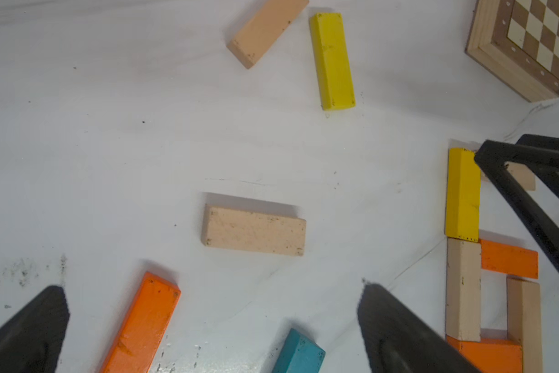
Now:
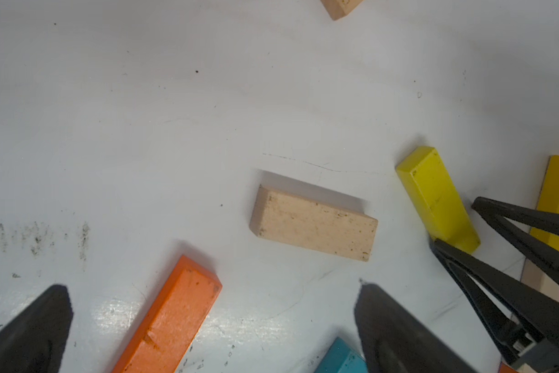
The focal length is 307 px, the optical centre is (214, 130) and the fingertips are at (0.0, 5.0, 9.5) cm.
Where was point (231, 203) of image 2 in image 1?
[182, 222]
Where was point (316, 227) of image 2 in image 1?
[254, 232]
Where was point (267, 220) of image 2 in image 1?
[211, 231]
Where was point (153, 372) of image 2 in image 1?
out of view
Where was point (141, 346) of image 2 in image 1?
[116, 353]
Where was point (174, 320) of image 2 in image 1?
[142, 326]
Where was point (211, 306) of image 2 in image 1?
[173, 310]
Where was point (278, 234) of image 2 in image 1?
[222, 241]
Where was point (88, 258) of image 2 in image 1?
[68, 284]
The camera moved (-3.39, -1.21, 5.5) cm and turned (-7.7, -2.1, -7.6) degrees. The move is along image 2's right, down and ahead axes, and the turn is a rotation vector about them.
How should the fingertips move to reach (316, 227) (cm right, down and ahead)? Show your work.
Match in image 1: (254, 232)
Lens distortion: small
Without the rotation = (254, 232) rotated by (7.7, 2.1, 7.6) degrees = (253, 193)
Shift in x = 253 − 316 = -63 px
Pixels from centre = 253 − 214 = 39 px
Depth = (focal length × move right − pixels from centre × move ahead) ÷ shift = (307 × (-3.39) − 39 × 5.5) ÷ (-63) = (-1040.73 − 214.5) ÷ (-63) = -1255.23 ÷ (-63) = 19.9 cm
Right of the camera ≈ 6.6 cm
Down from the camera ≈ 5.9 cm
Offset = (right, down, depth) − fingertips = (6.6, 5.9, 19.9) − (0.0, 5.0, 9.5) = (6.6, 0.9, 10.4) cm
Would the fingertips close on that exact spot? no
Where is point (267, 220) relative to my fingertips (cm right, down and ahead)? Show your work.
Match in image 1: (211, 231)
Lens distortion: small
Without the rotation = (211, 231) rotated by (7.7, 2.1, 7.6) degrees = (212, 187)
Shift in x = 212 − 267 = -55 px
Pixels from centre = 212 − 214 = -2 px
Depth = (focal length × move right − pixels from centre × move ahead) ÷ shift = (307 × (-3.39) − (-2) × 5.5) ÷ (-55) = (-1040.73 − (-11)) ÷ (-55) = -1029.73 ÷ (-55) = 18.7 cm
Right of the camera ≈ 3.2 cm
Down from the camera ≈ 5.1 cm
Offset = (right, down, depth) − fingertips = (3.2, 5.1, 18.7) − (0.0, 5.0, 9.5) = (3.2, 0.1, 9.2) cm
Would the fingertips close on that exact spot? no
